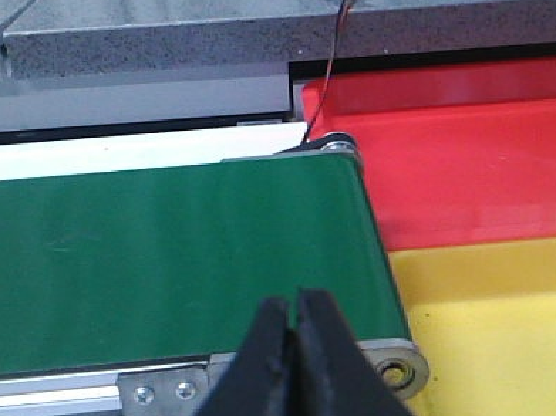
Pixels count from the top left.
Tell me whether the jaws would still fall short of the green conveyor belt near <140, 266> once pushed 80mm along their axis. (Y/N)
Y
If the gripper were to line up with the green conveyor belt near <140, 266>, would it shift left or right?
left
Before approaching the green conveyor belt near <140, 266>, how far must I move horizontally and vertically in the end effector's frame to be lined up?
70mm left, then 83mm down
